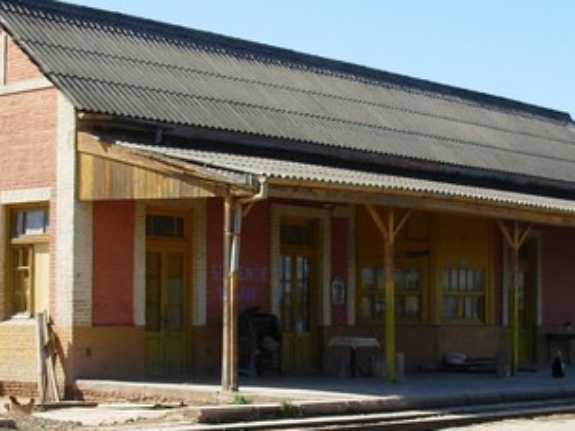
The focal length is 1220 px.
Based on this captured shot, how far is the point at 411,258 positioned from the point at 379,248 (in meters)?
0.80

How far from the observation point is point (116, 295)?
1801 centimetres

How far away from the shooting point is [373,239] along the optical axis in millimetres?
21419

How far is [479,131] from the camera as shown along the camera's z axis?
27.4 meters

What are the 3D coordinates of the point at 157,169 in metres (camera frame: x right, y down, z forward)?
(-1.68, -0.59, 16.22)

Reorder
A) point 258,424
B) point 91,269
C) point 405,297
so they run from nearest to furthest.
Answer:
1. point 258,424
2. point 91,269
3. point 405,297

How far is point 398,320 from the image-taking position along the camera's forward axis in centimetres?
2154

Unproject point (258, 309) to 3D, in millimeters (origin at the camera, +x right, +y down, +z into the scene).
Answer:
(-464, 1493, 19487)

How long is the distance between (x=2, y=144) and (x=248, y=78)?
5.11 meters

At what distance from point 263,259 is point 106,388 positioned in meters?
3.91

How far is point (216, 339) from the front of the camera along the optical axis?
18.8m

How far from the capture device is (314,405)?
14.7m

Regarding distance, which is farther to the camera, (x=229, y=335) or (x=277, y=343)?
(x=277, y=343)

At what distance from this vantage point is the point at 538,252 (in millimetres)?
25030

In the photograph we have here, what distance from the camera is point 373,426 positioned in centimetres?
1391

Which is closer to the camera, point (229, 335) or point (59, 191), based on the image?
point (229, 335)

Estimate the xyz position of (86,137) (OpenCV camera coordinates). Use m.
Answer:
(-2.82, -1.09, 17.69)

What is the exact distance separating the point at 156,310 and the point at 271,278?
206 centimetres

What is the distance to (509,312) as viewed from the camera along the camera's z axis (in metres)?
23.5

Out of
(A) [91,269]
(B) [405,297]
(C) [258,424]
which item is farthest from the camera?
(B) [405,297]

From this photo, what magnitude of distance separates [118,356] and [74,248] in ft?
5.58

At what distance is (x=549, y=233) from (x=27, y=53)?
11886mm
